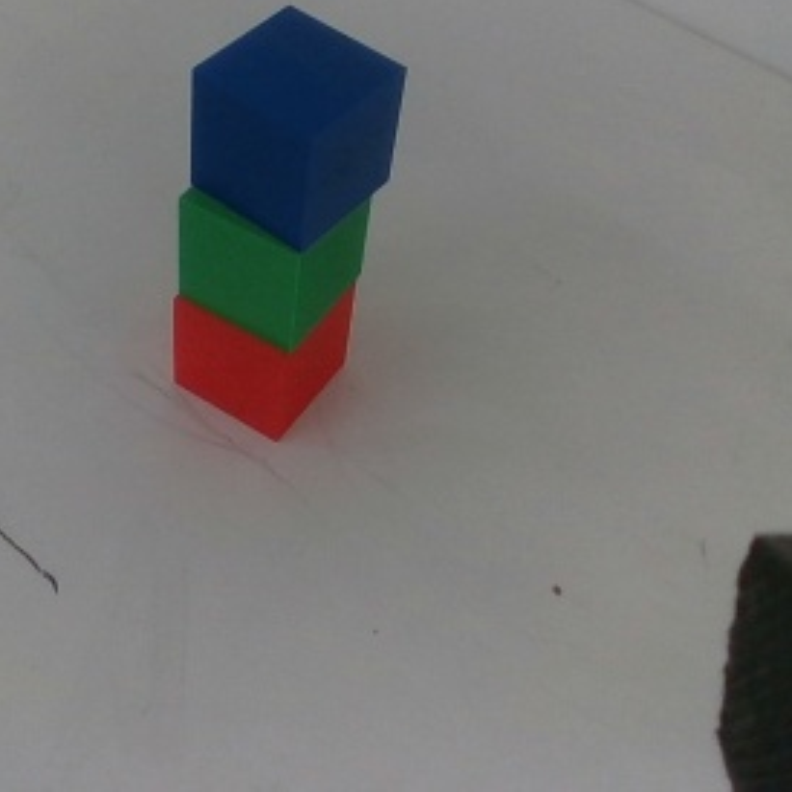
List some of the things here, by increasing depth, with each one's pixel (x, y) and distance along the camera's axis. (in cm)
- blue cube: [296, 122], 40.5 cm
- green cube: [235, 270], 46.0 cm
- red cube: [252, 380], 49.8 cm

